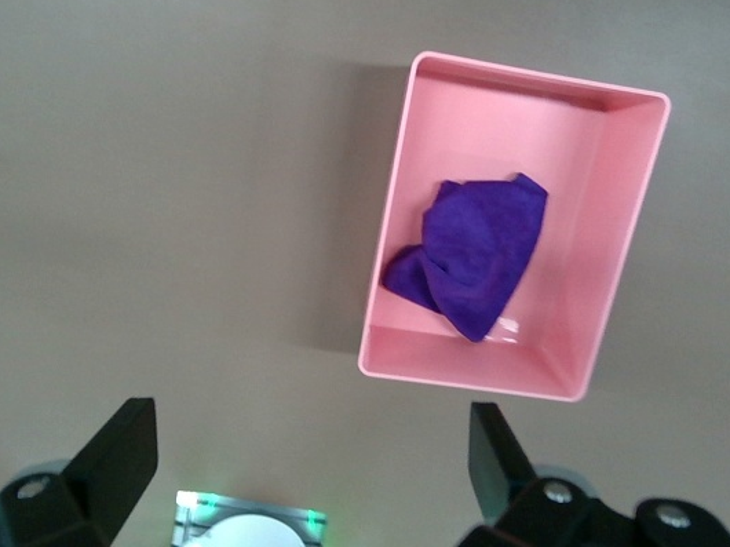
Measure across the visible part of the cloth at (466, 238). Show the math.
True span: about 13.3 cm
Endpoints: (425, 212), (522, 273)
Span in the image = sqrt((522 - 425)^2 + (273 - 212)^2) = 115 px
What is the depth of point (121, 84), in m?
0.557
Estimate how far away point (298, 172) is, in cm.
58.5
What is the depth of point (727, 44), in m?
0.562
